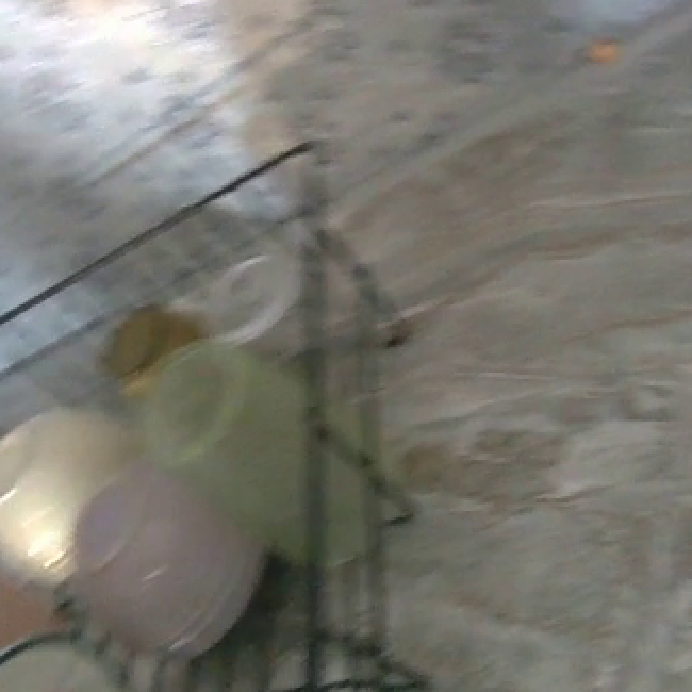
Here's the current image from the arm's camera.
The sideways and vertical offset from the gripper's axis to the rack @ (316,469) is 0.01 metres to the left and 0.12 metres down.
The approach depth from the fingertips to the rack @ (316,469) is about 0.22 metres.
